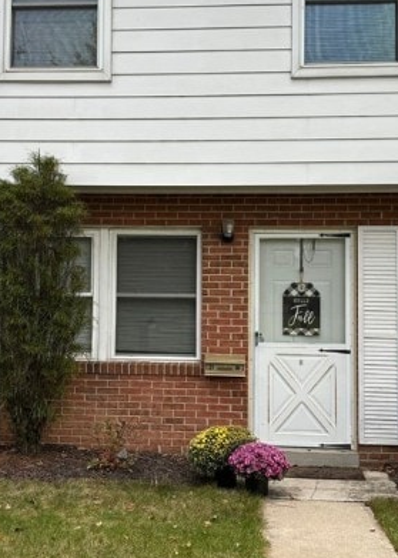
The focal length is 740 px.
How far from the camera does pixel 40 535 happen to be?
5.07m

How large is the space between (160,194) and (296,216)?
144 centimetres

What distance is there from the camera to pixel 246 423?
759cm

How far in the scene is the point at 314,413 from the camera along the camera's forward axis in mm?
7638

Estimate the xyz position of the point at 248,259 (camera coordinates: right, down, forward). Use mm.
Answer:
(518, -210, 7680)

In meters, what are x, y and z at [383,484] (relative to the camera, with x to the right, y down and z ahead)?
(1.69, 1.89, 6.89)

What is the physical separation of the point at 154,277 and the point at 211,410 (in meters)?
1.51

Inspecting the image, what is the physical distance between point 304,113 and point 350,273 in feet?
5.64

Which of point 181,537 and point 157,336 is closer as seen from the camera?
point 181,537

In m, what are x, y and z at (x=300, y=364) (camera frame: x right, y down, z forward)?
(1.04, 0.88, 7.67)

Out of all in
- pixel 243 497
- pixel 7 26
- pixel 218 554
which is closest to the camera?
pixel 218 554

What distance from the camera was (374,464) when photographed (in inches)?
296

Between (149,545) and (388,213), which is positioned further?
(388,213)

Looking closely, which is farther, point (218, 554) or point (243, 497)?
point (243, 497)

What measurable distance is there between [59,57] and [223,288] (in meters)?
2.92

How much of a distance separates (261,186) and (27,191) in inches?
89.5

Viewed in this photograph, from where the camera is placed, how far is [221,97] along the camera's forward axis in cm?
720

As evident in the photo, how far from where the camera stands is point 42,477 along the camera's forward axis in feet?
21.8

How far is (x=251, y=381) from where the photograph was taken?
301 inches

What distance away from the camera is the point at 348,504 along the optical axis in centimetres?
620

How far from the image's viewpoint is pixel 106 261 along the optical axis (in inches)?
307

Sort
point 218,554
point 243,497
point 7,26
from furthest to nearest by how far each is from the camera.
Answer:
point 7,26, point 243,497, point 218,554

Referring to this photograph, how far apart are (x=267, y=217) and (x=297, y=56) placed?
5.39 ft
